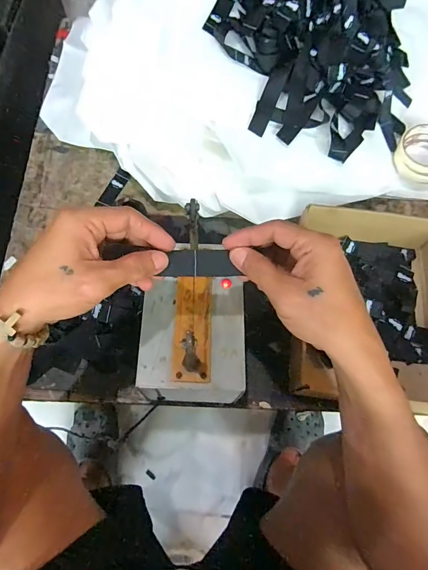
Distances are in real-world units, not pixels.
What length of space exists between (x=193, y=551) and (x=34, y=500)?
1.456 feet

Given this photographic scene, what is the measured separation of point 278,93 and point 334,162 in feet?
0.43

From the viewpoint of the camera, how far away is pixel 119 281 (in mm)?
264

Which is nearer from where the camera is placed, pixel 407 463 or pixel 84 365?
pixel 407 463

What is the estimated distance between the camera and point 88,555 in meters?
0.46

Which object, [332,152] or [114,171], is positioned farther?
[114,171]

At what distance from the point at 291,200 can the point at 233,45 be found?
0.794ft

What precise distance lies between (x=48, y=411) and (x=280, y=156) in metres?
0.69

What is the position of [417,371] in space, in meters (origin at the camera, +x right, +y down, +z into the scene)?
(0.288, 0.123, 0.508)

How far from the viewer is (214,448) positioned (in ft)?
2.61

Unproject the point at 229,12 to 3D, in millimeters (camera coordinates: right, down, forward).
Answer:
(21, -411, 538)

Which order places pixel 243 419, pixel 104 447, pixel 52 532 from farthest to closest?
pixel 243 419 → pixel 104 447 → pixel 52 532

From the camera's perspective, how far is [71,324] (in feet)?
1.55

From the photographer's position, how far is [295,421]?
79.7 cm

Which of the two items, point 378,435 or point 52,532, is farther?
point 52,532

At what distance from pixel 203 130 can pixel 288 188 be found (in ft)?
0.53

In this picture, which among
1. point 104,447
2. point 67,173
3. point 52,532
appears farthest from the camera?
point 104,447

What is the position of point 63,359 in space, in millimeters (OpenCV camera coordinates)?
(-211, 104, 473)

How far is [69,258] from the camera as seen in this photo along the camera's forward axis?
24.7 centimetres

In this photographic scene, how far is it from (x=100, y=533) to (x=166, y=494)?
0.30m

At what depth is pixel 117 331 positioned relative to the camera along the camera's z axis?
1.591 feet

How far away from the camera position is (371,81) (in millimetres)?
581

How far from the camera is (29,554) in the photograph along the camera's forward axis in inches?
14.01
